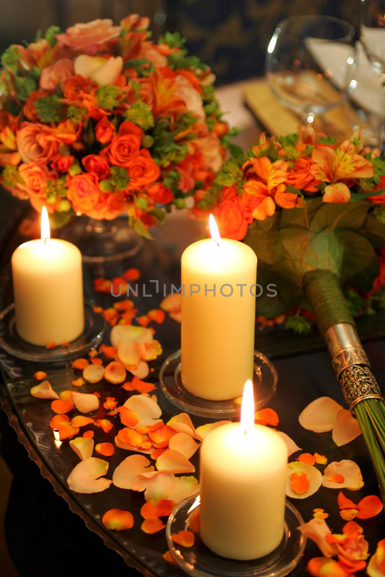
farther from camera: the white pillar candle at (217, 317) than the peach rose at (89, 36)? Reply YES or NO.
NO

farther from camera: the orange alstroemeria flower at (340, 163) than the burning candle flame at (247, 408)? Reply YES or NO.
YES

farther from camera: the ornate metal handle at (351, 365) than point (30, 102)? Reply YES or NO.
NO

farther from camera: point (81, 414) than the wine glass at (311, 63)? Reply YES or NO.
NO

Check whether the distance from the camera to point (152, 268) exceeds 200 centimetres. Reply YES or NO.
NO

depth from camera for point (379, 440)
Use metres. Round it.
0.84

